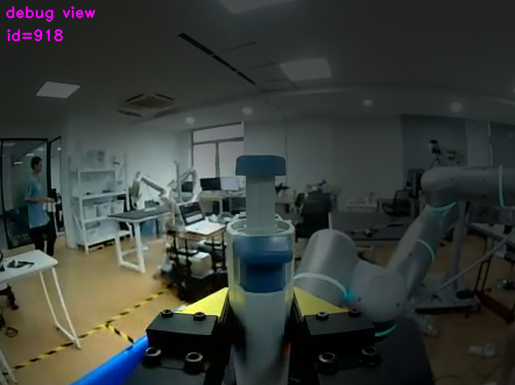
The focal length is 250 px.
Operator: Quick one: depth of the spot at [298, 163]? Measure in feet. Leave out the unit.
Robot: 17.7
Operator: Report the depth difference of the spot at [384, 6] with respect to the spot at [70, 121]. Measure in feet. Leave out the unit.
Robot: -6.8
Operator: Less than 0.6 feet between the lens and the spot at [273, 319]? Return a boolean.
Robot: True
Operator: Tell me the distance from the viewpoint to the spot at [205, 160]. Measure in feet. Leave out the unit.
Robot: 20.4
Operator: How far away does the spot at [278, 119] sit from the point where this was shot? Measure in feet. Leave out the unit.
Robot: 18.1
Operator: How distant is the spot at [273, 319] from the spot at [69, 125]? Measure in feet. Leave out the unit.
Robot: 16.4
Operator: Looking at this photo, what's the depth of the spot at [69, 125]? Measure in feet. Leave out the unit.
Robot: 11.4
